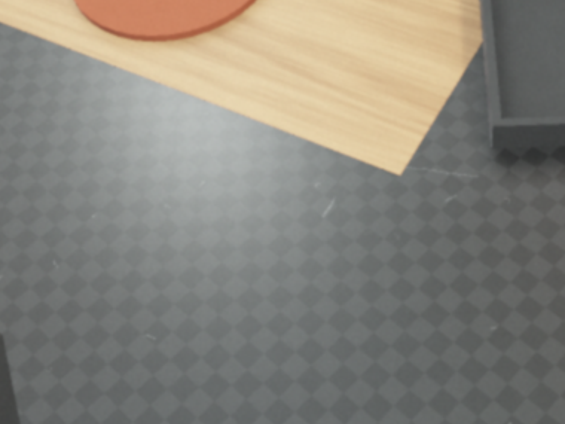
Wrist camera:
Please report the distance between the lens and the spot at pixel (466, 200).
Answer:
The spot at pixel (466, 200) sits about 352mm away.
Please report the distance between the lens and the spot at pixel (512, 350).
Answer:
The spot at pixel (512, 350) sits about 314mm away.
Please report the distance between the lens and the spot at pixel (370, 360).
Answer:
The spot at pixel (370, 360) sits about 320mm away.
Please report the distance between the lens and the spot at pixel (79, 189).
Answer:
The spot at pixel (79, 189) sits about 382mm away.
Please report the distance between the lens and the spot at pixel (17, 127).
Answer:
The spot at pixel (17, 127) sits about 406mm away.
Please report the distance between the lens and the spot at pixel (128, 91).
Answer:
The spot at pixel (128, 91) sits about 409mm away.
